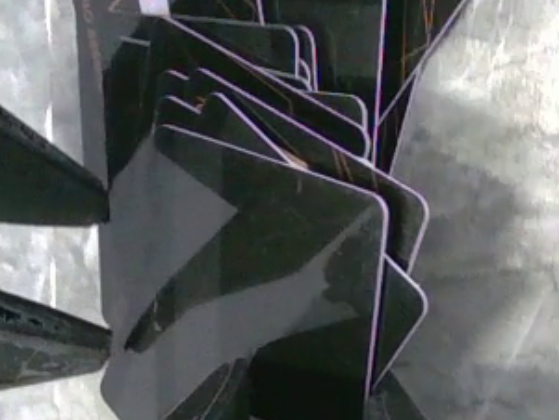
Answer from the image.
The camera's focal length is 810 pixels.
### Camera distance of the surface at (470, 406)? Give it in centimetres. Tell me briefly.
The distance between the lens and the surface at (470, 406) is 13.8 cm.

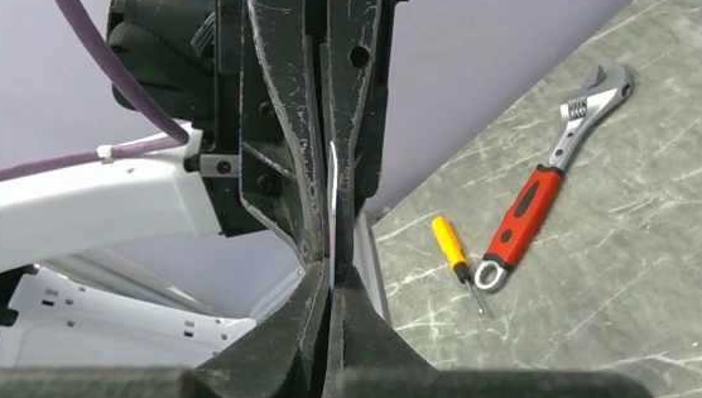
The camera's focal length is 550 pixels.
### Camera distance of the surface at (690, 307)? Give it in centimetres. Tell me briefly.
The distance between the lens and the surface at (690, 307) is 37.3 cm.

